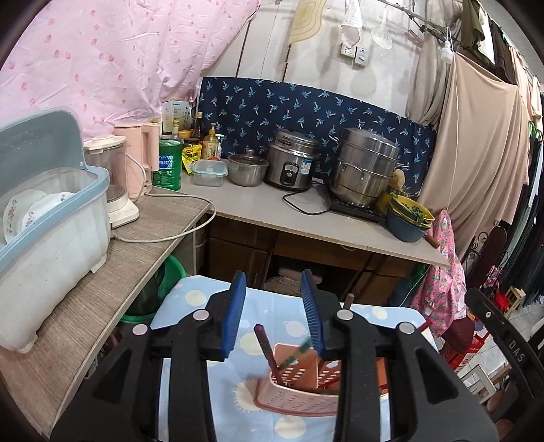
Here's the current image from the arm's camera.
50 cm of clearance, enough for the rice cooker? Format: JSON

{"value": true}

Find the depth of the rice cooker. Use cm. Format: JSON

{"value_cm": 88}

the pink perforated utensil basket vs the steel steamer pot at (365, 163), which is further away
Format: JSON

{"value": "steel steamer pot"}

